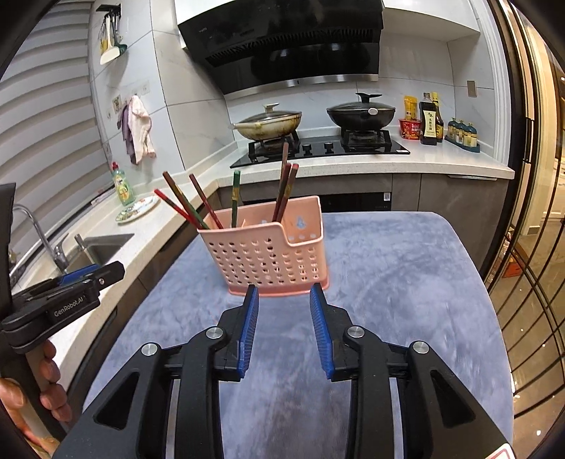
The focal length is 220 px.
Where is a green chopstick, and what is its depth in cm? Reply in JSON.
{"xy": [236, 196], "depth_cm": 25.7}
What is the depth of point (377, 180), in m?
0.721
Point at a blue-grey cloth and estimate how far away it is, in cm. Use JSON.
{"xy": [405, 278], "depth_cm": 33.3}
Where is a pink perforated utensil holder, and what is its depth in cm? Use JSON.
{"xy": [281, 257], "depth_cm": 31.8}
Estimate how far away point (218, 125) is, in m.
1.081
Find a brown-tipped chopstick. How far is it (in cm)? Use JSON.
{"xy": [295, 166], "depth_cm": 24.3}
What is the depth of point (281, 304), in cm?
35.0
